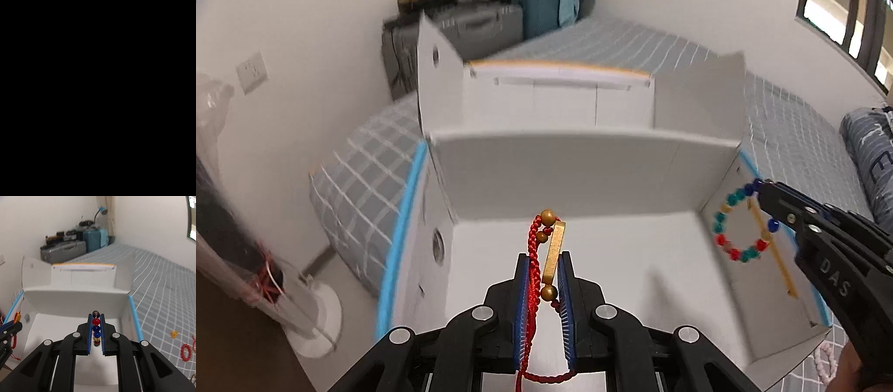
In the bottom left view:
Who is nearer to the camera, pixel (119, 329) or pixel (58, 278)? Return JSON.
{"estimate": "pixel (119, 329)"}
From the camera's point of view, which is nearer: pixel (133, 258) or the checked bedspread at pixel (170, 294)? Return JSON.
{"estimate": "pixel (133, 258)"}
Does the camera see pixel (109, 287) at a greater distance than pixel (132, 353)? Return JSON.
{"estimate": true}
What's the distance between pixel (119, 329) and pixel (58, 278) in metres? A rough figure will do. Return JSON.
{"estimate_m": 0.38}
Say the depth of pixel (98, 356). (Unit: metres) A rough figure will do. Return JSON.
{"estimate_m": 0.21}
